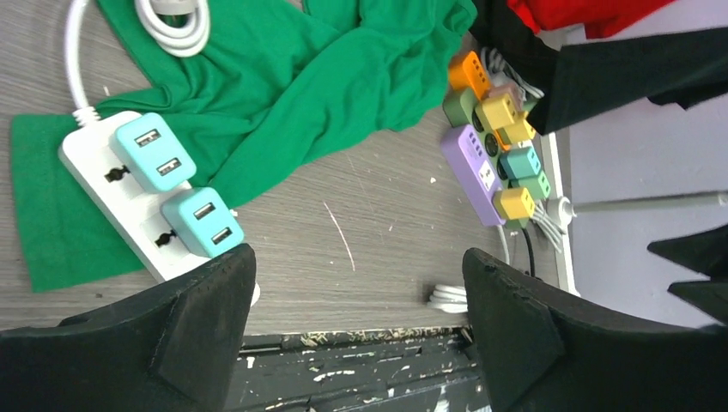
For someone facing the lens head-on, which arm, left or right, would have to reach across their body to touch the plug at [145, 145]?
Left
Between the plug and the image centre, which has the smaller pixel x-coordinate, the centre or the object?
The object
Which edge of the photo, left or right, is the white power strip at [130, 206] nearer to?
Left
